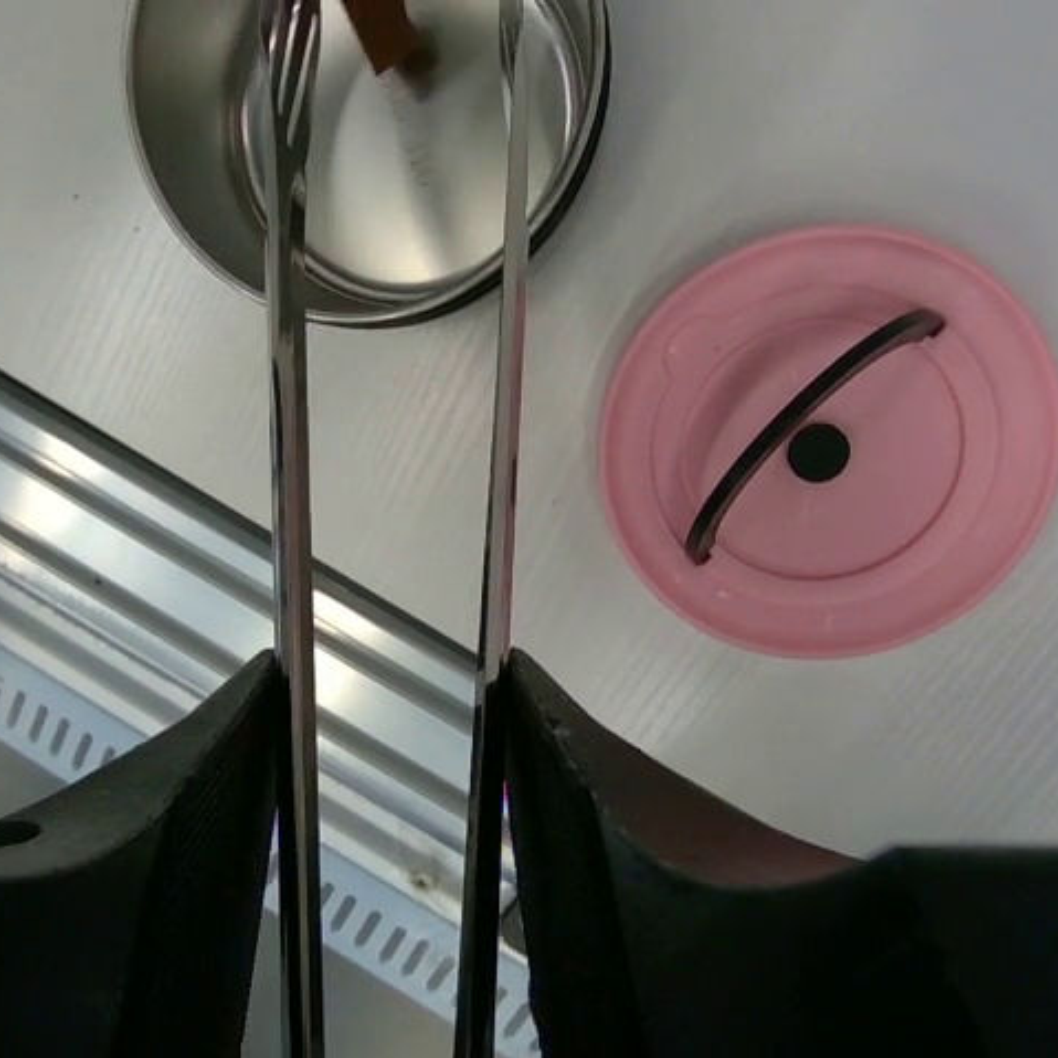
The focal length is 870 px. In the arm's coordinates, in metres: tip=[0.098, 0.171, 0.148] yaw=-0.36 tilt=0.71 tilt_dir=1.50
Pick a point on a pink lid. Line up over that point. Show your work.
Pink lid: at (908, 498)
Spot straight below the gripper: (497, 517)
Error right in the image ≈ 0.117 m
Error up in the image ≈ 0.014 m
Image right, in the arm's axes = (cos(yaw), sin(yaw)) = (cos(-0.36), sin(-0.36)) = (0.936, -0.352)
Image up, in the arm's axes = (-sin(yaw), cos(yaw)) = (0.352, 0.936)
Move = error right · image right + error up · image up = 0.117 · (0.936, -0.352) + 0.014 · (0.352, 0.936) = (0.114, -0.028) m
Target = tip + move = (0.098, 0.171) + (0.114, -0.028) = (0.212, 0.143) m
Distance to move = √(0.114² + (-0.028)²) = 0.117 m
Lined up before the move (within 0.02 m)? 0.117 ≥ 0.02, so no
